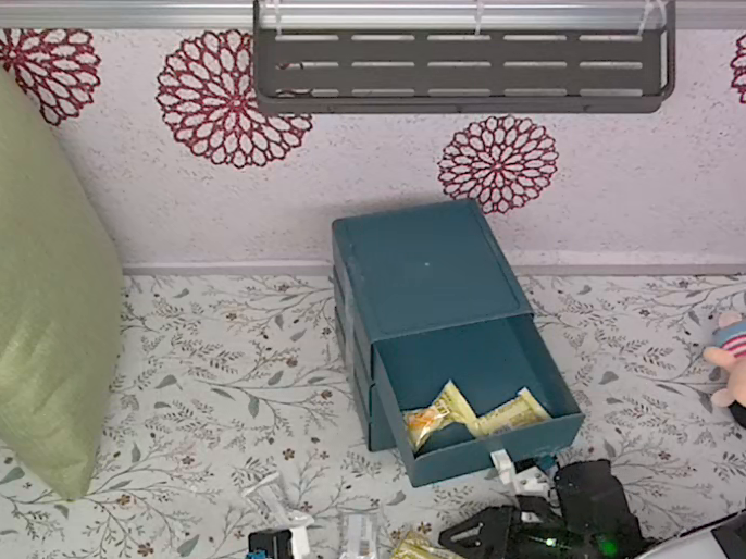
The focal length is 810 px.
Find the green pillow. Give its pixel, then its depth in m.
(20, 319), 0.865 m
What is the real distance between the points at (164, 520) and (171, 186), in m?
0.479
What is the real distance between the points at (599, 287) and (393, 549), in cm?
55.0
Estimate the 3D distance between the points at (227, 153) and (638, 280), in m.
0.644
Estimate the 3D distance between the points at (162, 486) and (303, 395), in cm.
22.3
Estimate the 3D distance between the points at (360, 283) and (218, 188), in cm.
36.2
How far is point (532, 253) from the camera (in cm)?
128.3
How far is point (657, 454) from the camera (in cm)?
104.3
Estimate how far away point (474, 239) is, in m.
0.970
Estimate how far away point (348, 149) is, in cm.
112.6
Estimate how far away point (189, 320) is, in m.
1.189
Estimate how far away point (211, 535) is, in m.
0.963
